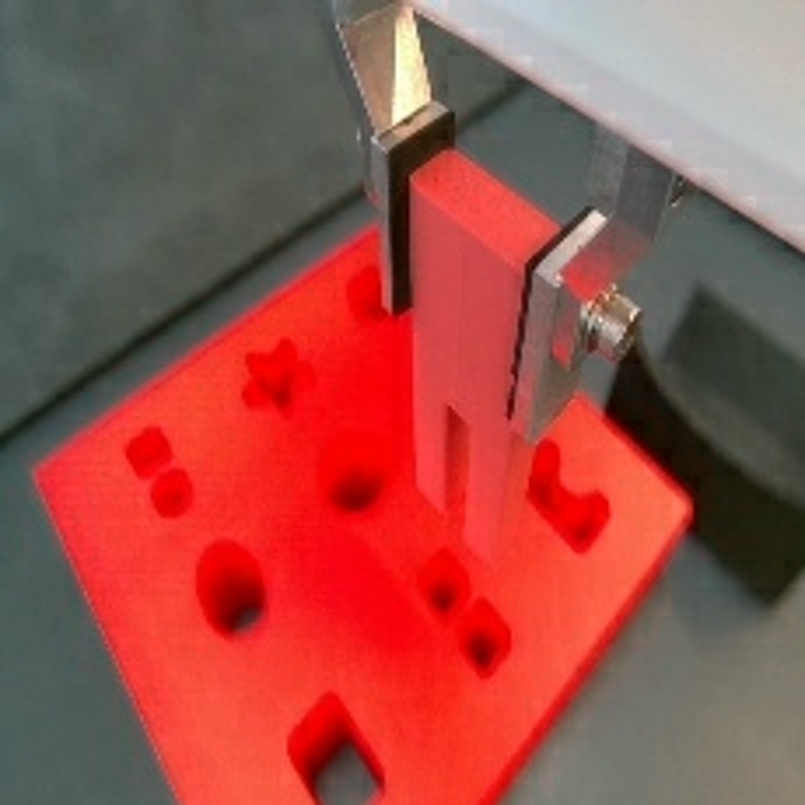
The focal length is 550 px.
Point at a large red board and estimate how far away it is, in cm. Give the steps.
Pixel: (253, 547)
Opposite edges: (109, 414), (529, 746)
Size in the image = sqrt((529 - 109)**2 + (746 - 414)**2) = 535 px
Real size ~ 23.8 cm
Depth = focal length * real size / size in the image = 550 * 23.8 / 535 = 24.5 cm
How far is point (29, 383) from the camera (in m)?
0.34
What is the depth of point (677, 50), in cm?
6.7
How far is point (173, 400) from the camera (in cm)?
28.6
